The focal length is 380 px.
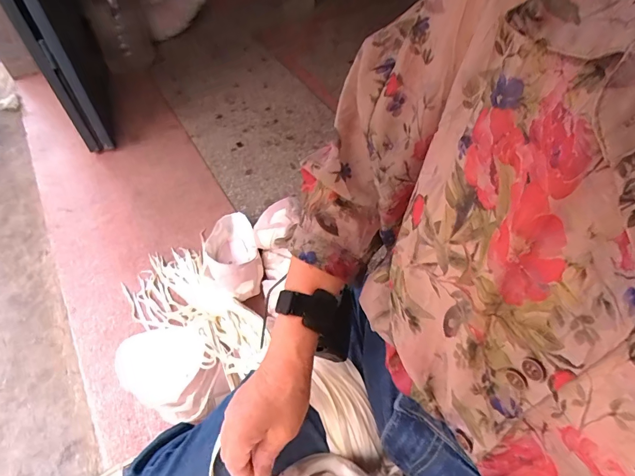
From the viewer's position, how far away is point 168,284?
3.318ft

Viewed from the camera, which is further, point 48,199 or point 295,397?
point 48,199

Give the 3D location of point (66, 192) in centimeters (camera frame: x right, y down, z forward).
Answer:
(-82.7, -15.0, 124.5)

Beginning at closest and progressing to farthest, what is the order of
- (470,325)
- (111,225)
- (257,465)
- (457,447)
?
1. (470,325)
2. (457,447)
3. (257,465)
4. (111,225)

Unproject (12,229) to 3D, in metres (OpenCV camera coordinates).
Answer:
(-0.950, -0.025, 1.176)

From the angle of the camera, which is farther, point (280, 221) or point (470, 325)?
point (280, 221)

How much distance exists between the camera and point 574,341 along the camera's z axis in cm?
16.7

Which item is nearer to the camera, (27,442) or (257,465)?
(257,465)

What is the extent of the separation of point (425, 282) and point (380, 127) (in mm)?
122

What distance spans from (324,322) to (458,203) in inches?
7.20

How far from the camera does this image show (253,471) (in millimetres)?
325

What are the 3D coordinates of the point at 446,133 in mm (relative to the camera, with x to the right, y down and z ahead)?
(74, -60, 219)

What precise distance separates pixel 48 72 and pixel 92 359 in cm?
82.0

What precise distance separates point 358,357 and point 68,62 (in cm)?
111.5

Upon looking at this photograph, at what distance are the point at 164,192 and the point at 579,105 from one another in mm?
1268

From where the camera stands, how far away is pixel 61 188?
4.124 feet

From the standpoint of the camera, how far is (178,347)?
2.677ft

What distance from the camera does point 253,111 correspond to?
1.52 meters

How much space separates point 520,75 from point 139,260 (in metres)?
1.09

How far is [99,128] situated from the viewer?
4.145 feet

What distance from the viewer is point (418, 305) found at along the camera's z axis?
24.1 centimetres

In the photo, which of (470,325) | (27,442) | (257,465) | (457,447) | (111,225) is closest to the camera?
(470,325)

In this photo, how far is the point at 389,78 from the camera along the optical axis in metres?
0.28
